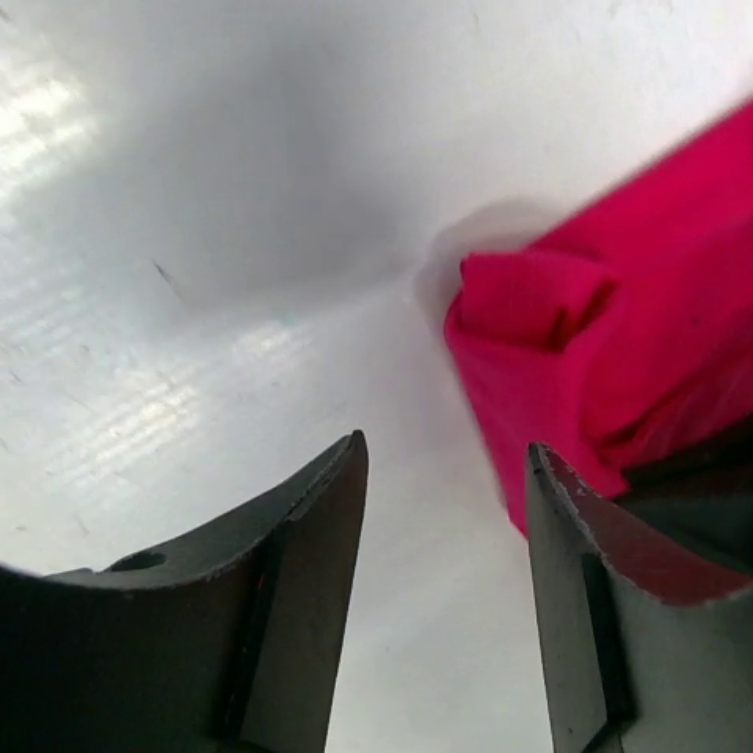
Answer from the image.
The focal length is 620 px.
the red cloth near (648, 322) lateral offset from the fingertips (m):
0.08 right
the red cloth near (648, 322) depth along approach from the jaw tips (m):
0.10
